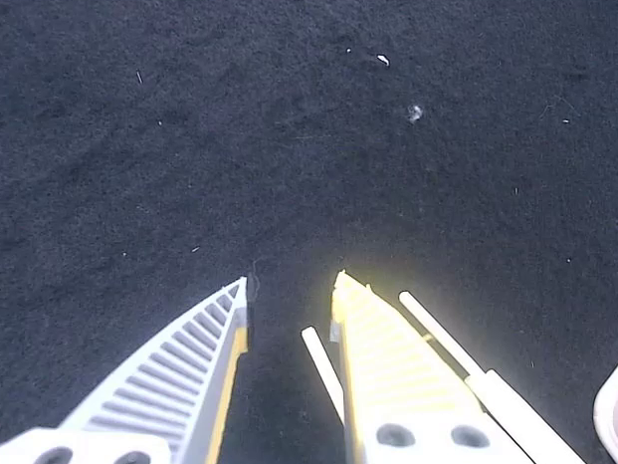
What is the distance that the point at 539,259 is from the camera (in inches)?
9.16

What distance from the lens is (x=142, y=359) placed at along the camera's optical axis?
101 millimetres

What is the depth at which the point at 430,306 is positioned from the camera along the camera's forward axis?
207mm

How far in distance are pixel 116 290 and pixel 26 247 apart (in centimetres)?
3.5

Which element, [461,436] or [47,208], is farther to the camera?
[47,208]

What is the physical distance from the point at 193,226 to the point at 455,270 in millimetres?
122

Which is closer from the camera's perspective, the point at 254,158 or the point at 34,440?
the point at 34,440

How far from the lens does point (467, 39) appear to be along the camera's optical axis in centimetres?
25.9

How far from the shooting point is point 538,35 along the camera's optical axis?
10.93 inches

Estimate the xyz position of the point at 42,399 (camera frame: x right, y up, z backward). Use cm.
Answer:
(-9.1, -5.7, -15.3)

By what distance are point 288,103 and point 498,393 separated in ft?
0.53

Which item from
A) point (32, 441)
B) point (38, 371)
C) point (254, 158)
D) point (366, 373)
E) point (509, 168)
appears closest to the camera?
point (32, 441)

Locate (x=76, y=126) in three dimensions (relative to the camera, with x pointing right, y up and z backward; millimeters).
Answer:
(-94, 42, -181)

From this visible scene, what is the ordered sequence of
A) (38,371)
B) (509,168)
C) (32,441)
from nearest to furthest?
(32,441)
(38,371)
(509,168)

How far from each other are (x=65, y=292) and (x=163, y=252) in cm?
3.7

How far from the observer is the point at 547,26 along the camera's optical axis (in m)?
0.28

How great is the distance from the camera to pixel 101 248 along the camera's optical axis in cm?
17.2

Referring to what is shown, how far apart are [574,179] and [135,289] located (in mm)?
234

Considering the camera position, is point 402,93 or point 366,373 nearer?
point 366,373

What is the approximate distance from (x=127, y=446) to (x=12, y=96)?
0.16m

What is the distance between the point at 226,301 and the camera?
0.13 m

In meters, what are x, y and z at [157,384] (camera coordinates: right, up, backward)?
(-0.031, -0.032, -0.094)

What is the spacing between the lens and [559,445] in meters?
0.21
